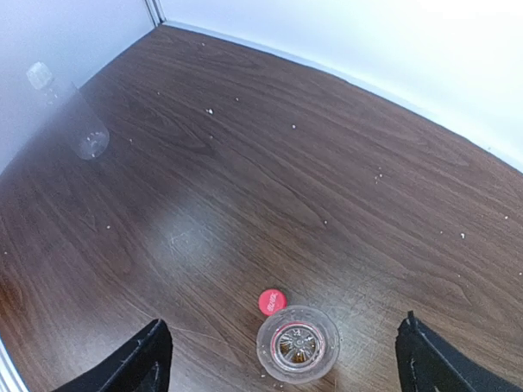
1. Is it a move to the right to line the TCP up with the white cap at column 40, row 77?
No.
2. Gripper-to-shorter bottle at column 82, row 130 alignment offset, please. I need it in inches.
Left: 12.1 in, then up: 0.4 in.
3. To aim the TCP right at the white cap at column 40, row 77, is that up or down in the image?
Up.
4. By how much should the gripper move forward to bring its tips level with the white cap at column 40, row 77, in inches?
10.1 in.
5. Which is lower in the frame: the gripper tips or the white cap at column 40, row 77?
The gripper tips.
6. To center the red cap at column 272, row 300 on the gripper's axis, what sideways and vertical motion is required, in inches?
Left: 0.4 in, then down: 5.6 in.
